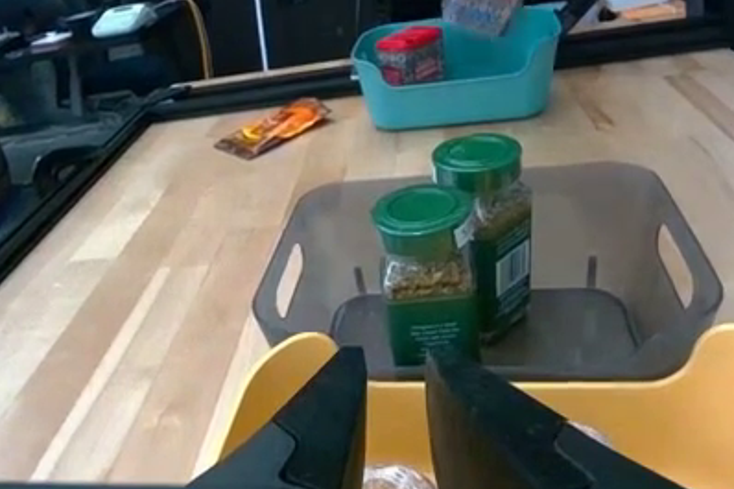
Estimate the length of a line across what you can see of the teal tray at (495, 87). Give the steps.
Physical size ≈ 18.8 cm
Opposite edges: (361, 82), (553, 59)
Size in the image = √((553 - 361)² + (82 - 59)²) = 193 px
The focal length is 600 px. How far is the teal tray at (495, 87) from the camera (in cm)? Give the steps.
Distance = focal length · physical size / size in the image = 600 · 18.8 / 193 = 58.4 cm
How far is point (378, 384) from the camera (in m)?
0.264
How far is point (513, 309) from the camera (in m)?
0.343
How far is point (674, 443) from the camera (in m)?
0.242
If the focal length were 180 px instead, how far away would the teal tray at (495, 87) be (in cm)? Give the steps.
Distance = focal length · physical size / size in the image = 180 · 18.8 / 193 = 17.5 cm
